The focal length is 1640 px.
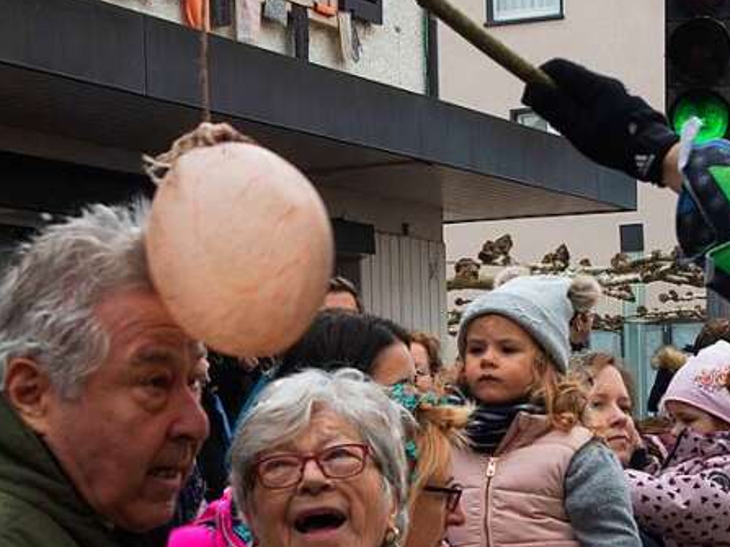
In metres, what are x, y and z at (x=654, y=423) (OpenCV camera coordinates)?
(1.10, 0.57, 6.19)

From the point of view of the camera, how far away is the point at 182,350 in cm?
195

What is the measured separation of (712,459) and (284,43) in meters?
8.41

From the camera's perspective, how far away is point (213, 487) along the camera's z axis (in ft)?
14.8

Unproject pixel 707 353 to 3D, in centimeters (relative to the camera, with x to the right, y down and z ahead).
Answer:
(94, 22, 444)

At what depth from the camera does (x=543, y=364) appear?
3827mm

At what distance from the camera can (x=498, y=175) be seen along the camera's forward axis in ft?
40.3

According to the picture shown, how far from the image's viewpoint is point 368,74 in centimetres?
1282

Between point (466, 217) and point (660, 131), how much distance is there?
12704mm

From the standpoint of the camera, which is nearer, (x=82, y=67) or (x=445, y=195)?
(x=82, y=67)

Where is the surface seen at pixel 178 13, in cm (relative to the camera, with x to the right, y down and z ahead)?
(-119, -166, 1084)

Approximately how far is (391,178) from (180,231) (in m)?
10.9

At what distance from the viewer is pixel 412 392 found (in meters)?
3.45

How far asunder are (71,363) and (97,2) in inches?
277

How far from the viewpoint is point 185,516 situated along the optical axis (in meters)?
3.96

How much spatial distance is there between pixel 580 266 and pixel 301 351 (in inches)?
358

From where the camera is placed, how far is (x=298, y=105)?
33.7 ft

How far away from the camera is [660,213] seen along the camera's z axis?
2463cm

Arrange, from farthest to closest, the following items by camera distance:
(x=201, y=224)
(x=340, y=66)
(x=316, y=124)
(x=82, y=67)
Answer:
(x=340, y=66) > (x=316, y=124) > (x=82, y=67) > (x=201, y=224)

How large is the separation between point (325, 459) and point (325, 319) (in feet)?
2.82

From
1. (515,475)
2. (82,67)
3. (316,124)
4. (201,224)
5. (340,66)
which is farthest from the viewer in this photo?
(340,66)

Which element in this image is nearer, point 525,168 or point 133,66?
point 133,66

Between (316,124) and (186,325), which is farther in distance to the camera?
(316,124)
